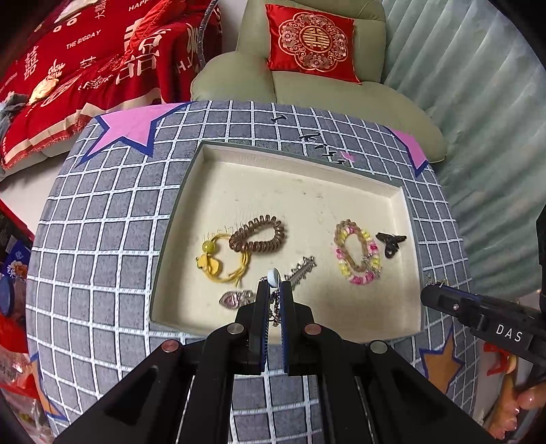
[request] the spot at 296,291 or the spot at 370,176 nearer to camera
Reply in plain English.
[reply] The spot at 296,291 is closer.
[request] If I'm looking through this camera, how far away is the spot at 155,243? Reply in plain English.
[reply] 203 millimeters.
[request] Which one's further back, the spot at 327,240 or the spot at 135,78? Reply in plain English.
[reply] the spot at 135,78
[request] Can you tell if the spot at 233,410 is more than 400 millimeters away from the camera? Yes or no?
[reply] no
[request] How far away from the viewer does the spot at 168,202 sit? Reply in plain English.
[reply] Estimated at 226 millimeters.
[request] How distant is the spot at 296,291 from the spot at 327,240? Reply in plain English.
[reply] Around 72 millimeters.
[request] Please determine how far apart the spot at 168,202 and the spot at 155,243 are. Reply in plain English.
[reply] Roughly 53 millimeters.
